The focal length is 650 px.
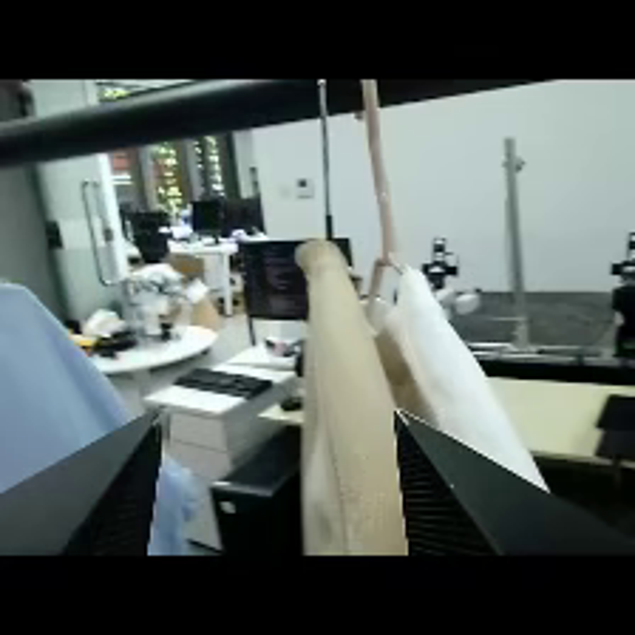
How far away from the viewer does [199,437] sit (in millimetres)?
3043
